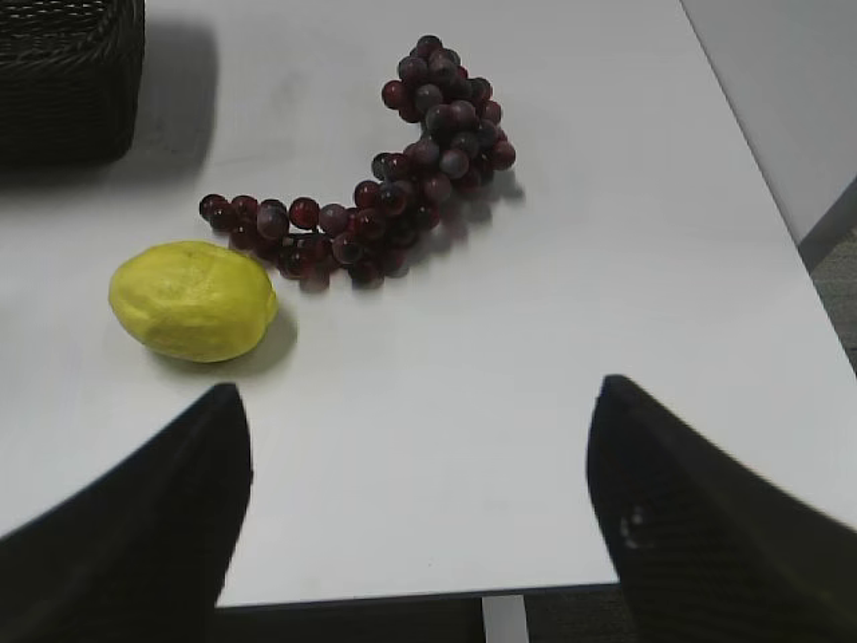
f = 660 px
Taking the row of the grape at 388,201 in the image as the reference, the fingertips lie below it.
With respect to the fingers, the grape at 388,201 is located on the left.
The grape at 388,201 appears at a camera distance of 14 inches.
